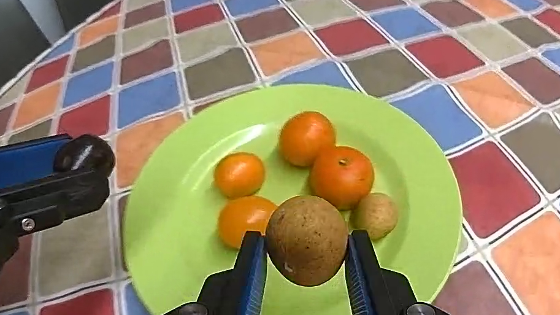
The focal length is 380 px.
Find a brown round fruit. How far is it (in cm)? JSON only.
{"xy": [305, 230], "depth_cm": 11.4}
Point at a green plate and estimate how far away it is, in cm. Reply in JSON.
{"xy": [172, 247], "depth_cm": 22.4}
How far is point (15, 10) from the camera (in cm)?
65.4
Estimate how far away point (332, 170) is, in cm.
23.2
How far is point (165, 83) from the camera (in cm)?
37.1
